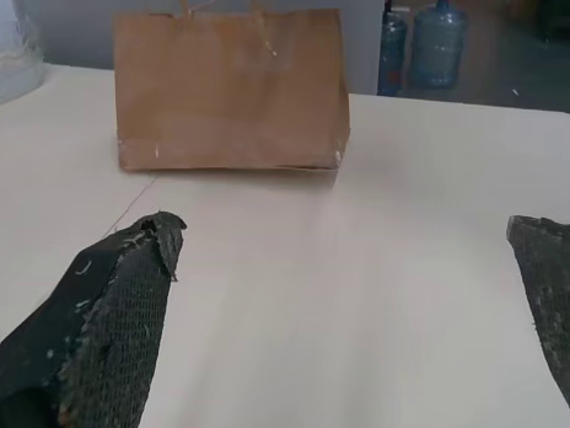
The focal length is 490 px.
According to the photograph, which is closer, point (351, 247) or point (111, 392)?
point (111, 392)

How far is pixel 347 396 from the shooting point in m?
0.262

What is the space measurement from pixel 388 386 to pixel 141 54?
0.337 metres

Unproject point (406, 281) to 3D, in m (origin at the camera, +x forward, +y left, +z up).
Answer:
(0.327, -0.082, -0.045)

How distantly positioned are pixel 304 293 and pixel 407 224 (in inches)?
4.20

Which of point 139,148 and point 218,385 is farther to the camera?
point 139,148

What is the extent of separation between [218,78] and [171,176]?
95 mm

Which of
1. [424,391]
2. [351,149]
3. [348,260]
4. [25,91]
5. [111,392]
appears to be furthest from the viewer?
[25,91]

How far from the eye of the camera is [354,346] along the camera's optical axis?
287mm

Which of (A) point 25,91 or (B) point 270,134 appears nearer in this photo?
(B) point 270,134

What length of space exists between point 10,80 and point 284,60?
38.4cm

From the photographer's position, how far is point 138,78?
1.412 ft

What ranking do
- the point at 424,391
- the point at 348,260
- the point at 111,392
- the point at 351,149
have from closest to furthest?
the point at 111,392 < the point at 424,391 < the point at 348,260 < the point at 351,149

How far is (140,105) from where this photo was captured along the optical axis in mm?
434

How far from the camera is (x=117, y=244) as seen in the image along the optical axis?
0.081m

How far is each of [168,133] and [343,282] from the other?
213mm

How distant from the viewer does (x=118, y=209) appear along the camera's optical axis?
39.8 centimetres

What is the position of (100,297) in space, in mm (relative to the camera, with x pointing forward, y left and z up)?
(68, 25, -11)

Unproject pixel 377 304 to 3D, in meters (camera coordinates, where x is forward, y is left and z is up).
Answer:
(0.311, -0.060, -0.058)

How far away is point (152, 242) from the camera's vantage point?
8.7 centimetres

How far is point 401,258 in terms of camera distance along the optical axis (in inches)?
13.52

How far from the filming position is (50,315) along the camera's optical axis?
0.215ft

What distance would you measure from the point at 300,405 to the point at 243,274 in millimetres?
101
